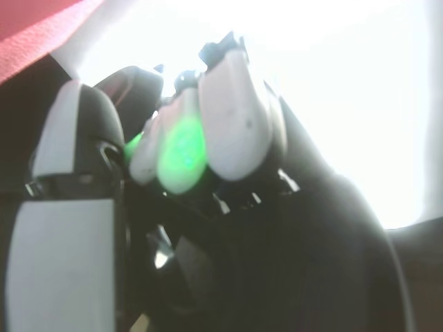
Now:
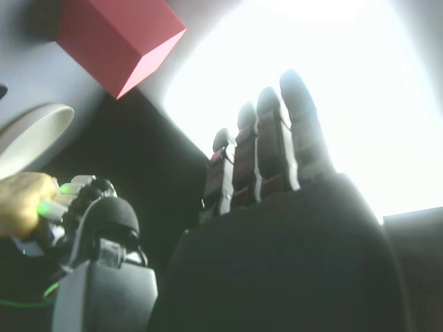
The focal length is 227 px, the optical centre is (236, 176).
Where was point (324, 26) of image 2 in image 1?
[330, 22]
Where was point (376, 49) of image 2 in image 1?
[383, 69]
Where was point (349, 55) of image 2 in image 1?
[350, 68]
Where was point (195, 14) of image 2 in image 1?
out of view
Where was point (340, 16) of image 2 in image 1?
[354, 14]
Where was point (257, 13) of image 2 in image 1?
out of view
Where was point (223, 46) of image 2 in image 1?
[182, 11]
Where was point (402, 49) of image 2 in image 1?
[413, 77]
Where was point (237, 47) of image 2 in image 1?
[204, 17]
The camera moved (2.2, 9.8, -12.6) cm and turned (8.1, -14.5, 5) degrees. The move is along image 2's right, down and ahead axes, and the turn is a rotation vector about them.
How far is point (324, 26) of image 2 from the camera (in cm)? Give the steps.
Match in image 1: (330, 22)
Lens distortion: small
With the camera's turn undone = (330, 22) rotated by (-8.1, 14.5, -5) degrees = (380, 38)
Parallax in x = 380 - 324 = 56 px
Pixels from centre = 380 - 236 = 144 px
Depth = (focal length · move right - pixels from centre · move ahead) / parallax = (227 · 2.2 - 144 · (-12.6)) / 56 = (499.4 - (-1814.4)) / 56 = 2313.8 / 56 = 41.3 cm
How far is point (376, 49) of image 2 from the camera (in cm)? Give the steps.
Match in image 1: (383, 69)
Lens distortion: small
With the camera's turn undone = (383, 69) rotated by (-8.1, 14.5, -5) degrees = (457, 71)
Parallax in x = 457 - 376 = 81 px
Pixels from centre = 457 - 236 = 221 px
Depth = (focal length · move right - pixels from centre · move ahead) / parallax = (227 · 2.2 - 221 · (-12.6)) / 81 = (499.4 - (-2784.6)) / 81 = 3284 / 81 = 40.5 cm
